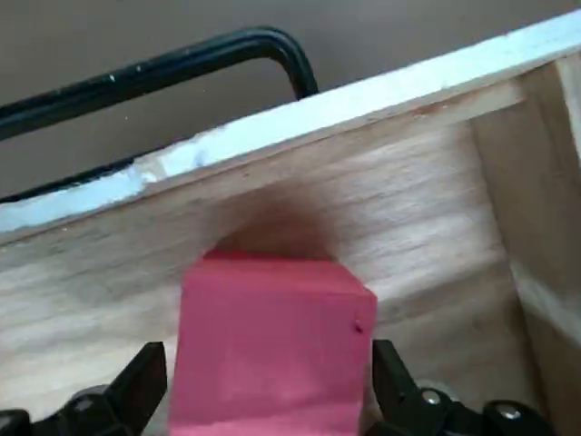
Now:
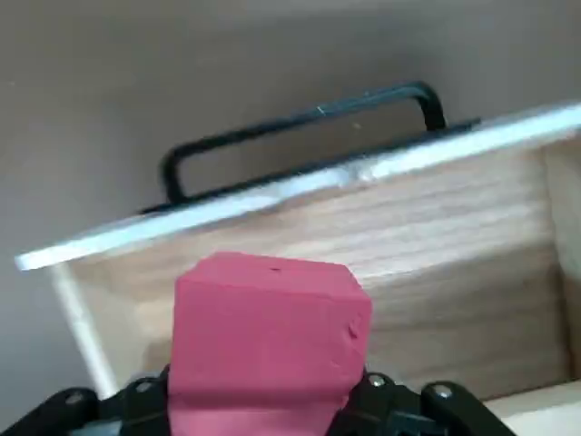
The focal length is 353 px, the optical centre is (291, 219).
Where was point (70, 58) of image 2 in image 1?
out of view
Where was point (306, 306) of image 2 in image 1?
moved
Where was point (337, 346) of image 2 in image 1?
moved
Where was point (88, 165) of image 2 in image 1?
out of view
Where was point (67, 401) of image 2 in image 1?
on the gripper
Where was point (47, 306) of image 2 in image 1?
out of view
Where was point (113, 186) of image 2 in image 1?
out of view
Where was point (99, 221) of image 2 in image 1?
out of view
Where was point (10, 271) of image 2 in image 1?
out of view
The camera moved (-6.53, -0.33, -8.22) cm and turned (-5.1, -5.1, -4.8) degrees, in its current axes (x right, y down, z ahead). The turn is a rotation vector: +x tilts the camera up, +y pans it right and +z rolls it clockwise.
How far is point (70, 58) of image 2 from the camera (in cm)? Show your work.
In image 1: out of view, so can't triangulate
Depth ~ 33.8 cm
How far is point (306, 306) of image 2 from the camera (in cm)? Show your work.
In image 1: it moved, so can't triangulate
Depth ~ 10.3 cm
